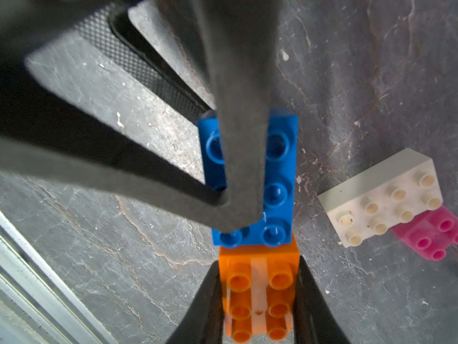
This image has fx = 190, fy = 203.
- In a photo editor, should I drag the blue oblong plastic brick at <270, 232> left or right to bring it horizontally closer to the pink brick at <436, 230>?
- right
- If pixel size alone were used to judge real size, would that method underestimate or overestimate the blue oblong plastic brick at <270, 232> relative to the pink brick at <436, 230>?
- overestimate
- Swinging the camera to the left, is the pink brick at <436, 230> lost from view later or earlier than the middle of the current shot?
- earlier
